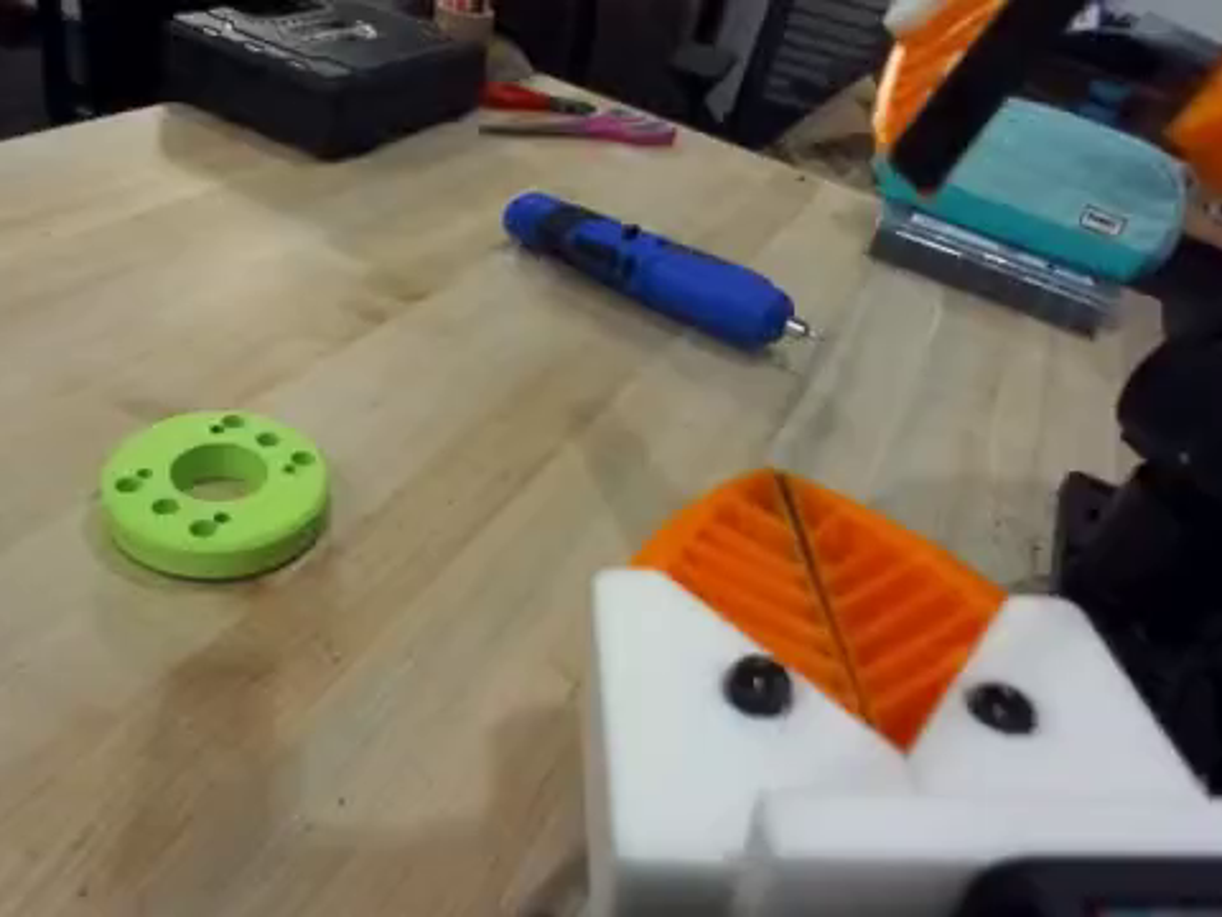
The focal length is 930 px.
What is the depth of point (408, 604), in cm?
37.4
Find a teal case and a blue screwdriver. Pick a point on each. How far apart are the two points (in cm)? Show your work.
Teal case: pixel (1070, 189), depth ≈ 73.9 cm
Blue screwdriver: pixel (653, 263), depth ≈ 59.4 cm
Offset in the image plane ≈ 36.1 cm
Depth offset = 73.9 - 59.4 = 14.5 cm
Total distance = √(offset in the image plane² + depth offset²) = √(36.1² + 14.5²) = 38.9 cm
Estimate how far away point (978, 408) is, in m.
0.606
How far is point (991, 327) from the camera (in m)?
0.710
